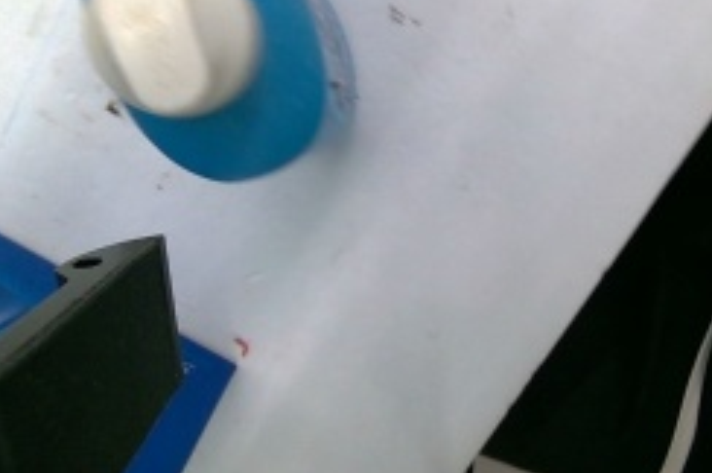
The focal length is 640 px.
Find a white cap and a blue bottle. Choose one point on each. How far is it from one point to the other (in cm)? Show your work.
White cap: at (173, 27), depth ≈ 11.4 cm
Blue bottle: at (217, 45), depth ≈ 11.8 cm
Offset in the image plane ≈ 0.7 cm
Depth offset = 11.8 − 11.4 = 0.4 cm
Distance = √(offset in the image plane² + depth offset²) = √(0.7² + 0.4²) = 0.8 cm
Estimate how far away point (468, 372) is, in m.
0.351
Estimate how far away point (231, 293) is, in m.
0.333
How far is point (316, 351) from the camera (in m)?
0.344
